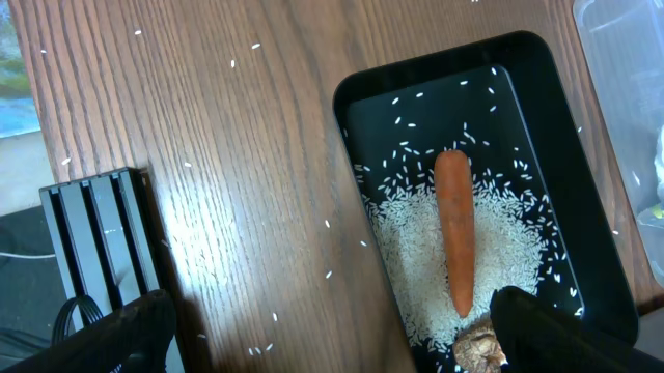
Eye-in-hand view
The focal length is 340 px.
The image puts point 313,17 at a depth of 11.1 in.
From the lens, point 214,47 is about 10.5 in away.
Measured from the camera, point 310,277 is 10.6 in away.
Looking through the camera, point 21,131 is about 12.0 in away.
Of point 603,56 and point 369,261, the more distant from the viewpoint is point 603,56.
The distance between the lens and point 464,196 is 10.5 in.
